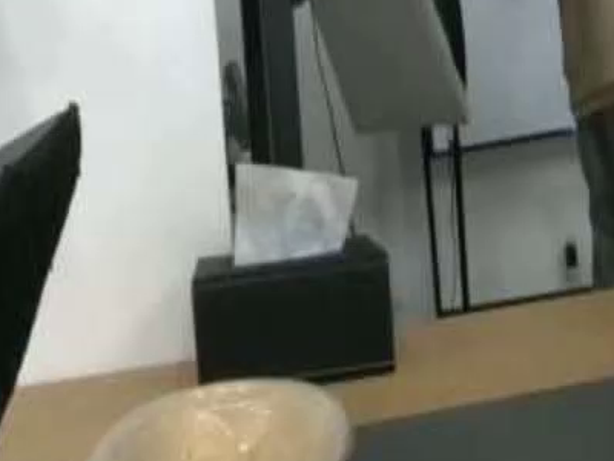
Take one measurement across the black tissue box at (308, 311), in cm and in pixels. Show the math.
True size ≈ 19.7 cm
Edges: (195, 320), (391, 305)
Apparent size = √((391 - 195)² + (320 - 305)²) = 197 px
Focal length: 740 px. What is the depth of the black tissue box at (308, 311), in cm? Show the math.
Depth = focal length · true size / apparent size = 740 · 19.7 / 197 = 74.0 cm
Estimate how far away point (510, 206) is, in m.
3.12
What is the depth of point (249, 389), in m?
0.52
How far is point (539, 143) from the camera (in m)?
3.12
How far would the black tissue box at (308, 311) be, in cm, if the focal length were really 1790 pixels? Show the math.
Depth = focal length · true size / apparent size = 1790 · 19.7 / 197 = 179.0 cm
